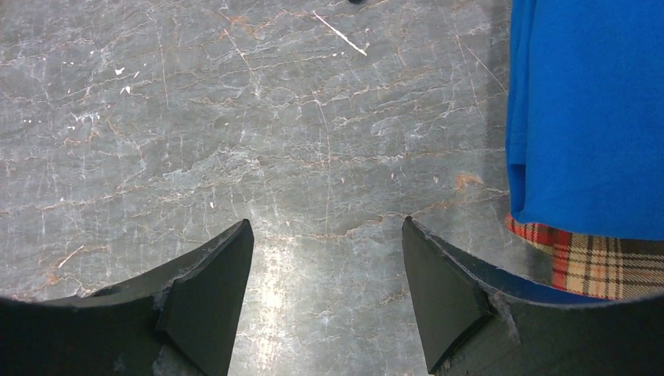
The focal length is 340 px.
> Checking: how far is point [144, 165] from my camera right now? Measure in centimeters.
The camera is 32.0 centimeters from point [144, 165].
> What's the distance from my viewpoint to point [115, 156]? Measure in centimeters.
It's 32.9 centimeters away.
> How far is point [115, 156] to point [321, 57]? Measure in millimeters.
Best guess: 221 millimeters.
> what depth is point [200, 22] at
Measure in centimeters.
Roughly 33.3 centimeters from the viewpoint.
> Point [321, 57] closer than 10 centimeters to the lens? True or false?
False
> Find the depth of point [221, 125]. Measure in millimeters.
The camera is 309 millimeters from point [221, 125].
